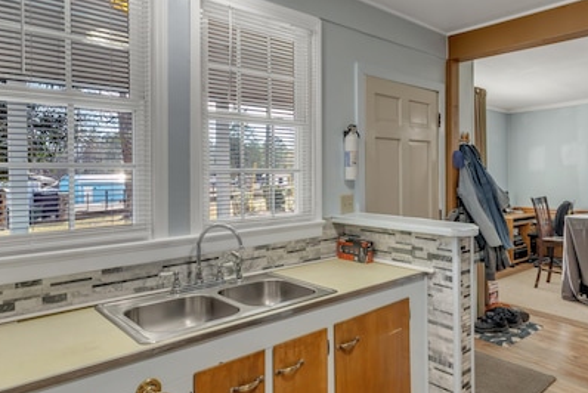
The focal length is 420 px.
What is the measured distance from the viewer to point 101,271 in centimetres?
186

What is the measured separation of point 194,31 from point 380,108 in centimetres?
134

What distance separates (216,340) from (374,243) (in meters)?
1.24

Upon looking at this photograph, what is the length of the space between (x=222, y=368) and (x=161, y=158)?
38.4 inches

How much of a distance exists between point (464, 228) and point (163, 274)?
1431 millimetres

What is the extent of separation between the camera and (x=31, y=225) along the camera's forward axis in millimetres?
1769

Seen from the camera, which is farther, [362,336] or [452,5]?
[452,5]

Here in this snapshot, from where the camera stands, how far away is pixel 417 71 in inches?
122

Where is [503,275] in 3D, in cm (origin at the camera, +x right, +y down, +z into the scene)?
(275, 103, 529)

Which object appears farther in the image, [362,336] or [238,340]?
[362,336]

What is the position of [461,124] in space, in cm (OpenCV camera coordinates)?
(144, -61, 344)

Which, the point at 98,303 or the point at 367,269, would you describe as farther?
the point at 367,269

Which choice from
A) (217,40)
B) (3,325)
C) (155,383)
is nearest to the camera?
(155,383)

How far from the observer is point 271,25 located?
235 cm

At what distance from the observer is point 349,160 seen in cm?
265

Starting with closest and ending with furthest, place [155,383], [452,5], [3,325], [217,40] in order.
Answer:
1. [155,383]
2. [3,325]
3. [217,40]
4. [452,5]

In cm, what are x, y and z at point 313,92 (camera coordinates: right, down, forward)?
(13, -62, 250)

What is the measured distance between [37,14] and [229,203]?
1.11 m

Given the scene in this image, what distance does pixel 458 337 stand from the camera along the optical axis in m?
2.03

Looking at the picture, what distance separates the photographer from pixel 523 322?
364 cm

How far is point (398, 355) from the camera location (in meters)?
2.05

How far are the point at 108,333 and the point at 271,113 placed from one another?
4.46 ft

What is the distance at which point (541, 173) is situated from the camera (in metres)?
6.51
